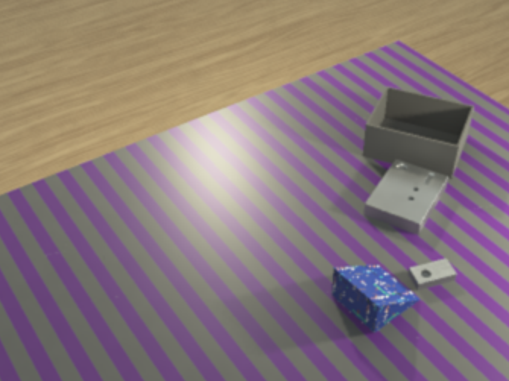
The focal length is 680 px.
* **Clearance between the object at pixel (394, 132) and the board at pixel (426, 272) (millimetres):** 212 mm
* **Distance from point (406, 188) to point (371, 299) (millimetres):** 285 mm
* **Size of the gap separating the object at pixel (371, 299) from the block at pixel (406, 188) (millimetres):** 92 mm
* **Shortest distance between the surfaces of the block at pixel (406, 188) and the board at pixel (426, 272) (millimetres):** 73 mm
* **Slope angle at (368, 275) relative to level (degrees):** 32 degrees
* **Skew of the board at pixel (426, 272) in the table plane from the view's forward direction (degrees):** 76 degrees
